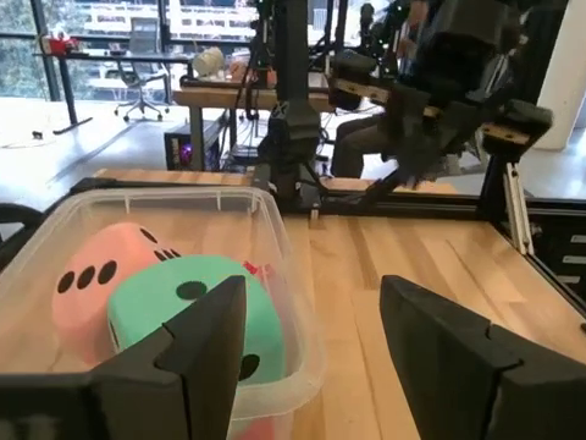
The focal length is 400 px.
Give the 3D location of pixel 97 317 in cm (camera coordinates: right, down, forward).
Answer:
(-11.7, 5.8, 23.2)

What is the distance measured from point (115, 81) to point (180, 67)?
80.0 cm

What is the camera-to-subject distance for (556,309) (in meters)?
0.483

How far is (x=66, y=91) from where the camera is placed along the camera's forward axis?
4351 mm

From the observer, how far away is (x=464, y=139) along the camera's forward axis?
0.335 metres

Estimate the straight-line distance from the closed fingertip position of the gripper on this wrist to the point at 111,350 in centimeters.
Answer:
17.2

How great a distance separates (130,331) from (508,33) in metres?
0.323

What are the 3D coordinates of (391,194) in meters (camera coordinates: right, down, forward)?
(0.180, -0.046, 0.734)

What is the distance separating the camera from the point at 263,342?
0.201 m

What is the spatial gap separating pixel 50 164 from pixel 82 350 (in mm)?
3647

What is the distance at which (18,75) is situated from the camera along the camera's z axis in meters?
4.457

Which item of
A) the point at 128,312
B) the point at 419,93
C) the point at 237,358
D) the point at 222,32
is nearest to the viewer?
the point at 237,358

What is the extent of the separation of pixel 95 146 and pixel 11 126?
1.138m

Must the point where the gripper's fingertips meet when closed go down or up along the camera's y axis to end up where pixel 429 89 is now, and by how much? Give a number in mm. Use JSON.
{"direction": "up", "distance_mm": 128}

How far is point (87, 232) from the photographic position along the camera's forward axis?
35.8cm

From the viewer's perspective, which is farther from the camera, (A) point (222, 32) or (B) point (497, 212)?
(A) point (222, 32)

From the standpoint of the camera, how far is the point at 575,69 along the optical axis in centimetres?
373.0

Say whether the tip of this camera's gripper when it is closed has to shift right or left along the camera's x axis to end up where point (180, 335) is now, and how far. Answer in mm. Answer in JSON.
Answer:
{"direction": "left", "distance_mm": 27}

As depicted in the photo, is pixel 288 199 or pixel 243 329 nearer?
pixel 243 329

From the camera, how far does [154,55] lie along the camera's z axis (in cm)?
423.5

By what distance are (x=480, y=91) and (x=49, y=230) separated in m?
0.360

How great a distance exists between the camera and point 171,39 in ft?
13.704

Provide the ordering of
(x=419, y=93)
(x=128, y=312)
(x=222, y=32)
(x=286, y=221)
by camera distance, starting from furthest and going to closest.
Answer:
(x=222, y=32) > (x=286, y=221) > (x=419, y=93) > (x=128, y=312)

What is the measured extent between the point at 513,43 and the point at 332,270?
331 mm

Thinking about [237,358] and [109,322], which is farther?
[109,322]

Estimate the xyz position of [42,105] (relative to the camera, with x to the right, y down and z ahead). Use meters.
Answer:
(-3.026, -1.376, 4.651)

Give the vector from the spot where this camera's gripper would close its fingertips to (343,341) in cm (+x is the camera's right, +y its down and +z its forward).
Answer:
(4.6, 10.8, 30.6)
